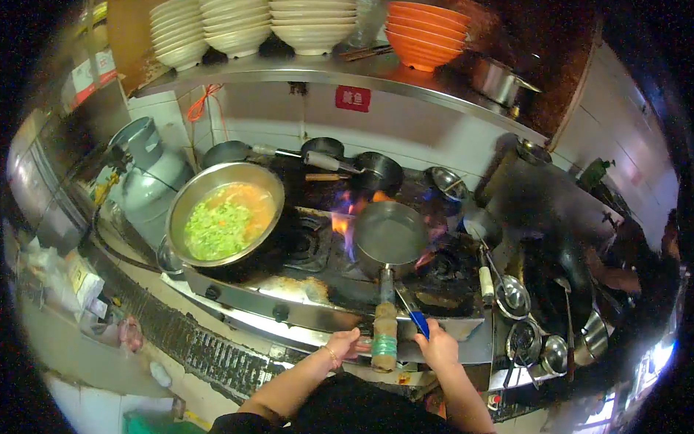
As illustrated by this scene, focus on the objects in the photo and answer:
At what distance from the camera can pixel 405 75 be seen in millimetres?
416

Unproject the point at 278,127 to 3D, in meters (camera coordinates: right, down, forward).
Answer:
(-0.320, -0.416, 0.969)

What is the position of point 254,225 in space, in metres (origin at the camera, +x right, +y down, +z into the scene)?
(-0.243, 0.021, 0.561)

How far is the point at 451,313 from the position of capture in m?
0.518

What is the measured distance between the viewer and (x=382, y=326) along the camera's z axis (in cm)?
37.8

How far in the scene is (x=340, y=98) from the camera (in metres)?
0.839

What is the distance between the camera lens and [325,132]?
3.191ft

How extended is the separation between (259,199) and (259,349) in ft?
3.341

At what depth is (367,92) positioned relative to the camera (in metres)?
0.817

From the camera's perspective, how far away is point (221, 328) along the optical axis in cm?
118.1

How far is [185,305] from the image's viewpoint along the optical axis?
1390mm

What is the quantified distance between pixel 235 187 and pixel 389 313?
0.575 meters

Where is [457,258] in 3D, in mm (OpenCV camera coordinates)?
(343, 128, 643)

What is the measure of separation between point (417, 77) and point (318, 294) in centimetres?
56.5

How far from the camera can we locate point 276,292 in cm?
53.3
